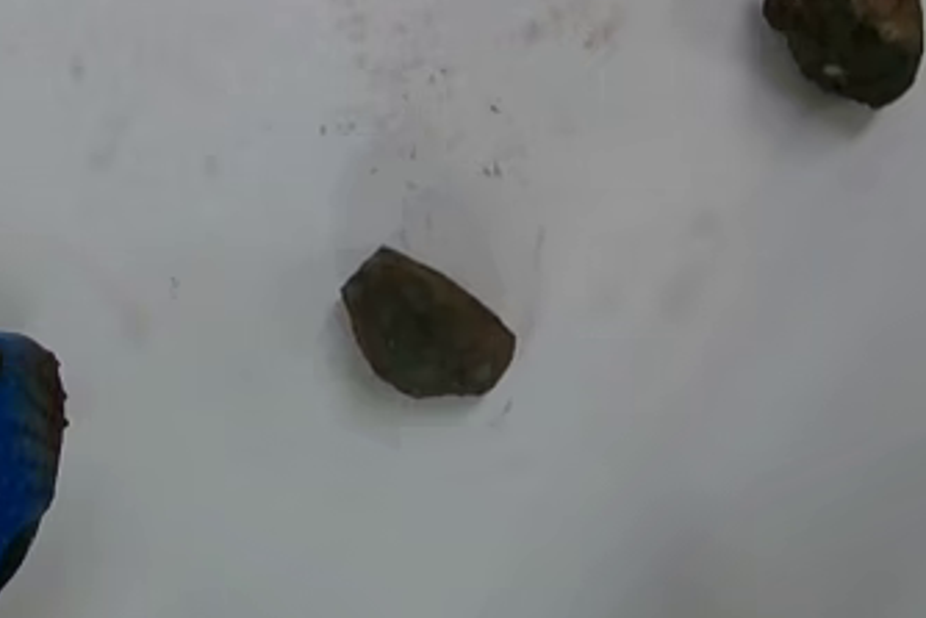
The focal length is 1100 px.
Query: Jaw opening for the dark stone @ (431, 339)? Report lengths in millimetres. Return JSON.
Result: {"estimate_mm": 18}
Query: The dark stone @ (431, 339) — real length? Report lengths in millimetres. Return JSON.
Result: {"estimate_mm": 28}
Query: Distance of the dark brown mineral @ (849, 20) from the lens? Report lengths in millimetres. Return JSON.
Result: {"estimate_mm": 164}
